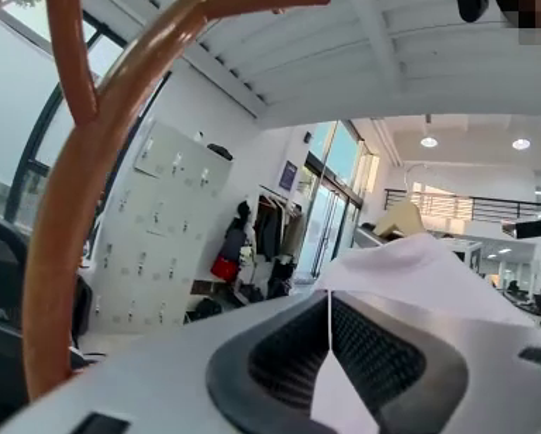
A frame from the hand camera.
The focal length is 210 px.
**The spot at pixel [302, 40] or the spot at pixel [413, 50]: which one is farther away from the camera? Tell me briefly.**
The spot at pixel [302, 40], by depth.

**The spot at pixel [204, 113] or the spot at pixel [269, 172]: which one is farther away from the camera? Tell me briefly.**
The spot at pixel [269, 172], by depth.

**The spot at pixel [488, 131] or the spot at pixel [509, 61]: which one is farther away from the camera? Tell me briefly.**
The spot at pixel [488, 131], by depth.

**i need the depth for the spot at pixel [195, 59]
Use metres. No need to be exact. Tell me briefly.**
Roughly 2.0 m from the viewpoint.

**Give the 3D distance separating the spot at pixel [269, 172] and the spot at pixel [195, 59]. Use metres. No need to be exact. Tell me briefly.**
Around 1.7 m, point to point.

**If I drew a straight line from the spot at pixel [302, 40] to the spot at pixel [204, 113], how long would it be in metres? No need to be exact. Tell me briefly.**
Best guess: 1.4 m.

**How far does the spot at pixel [488, 131] sit from the spot at pixel [413, 50] in metres? No need to be exact. Tell me briefly.**
They're about 5.3 m apart.

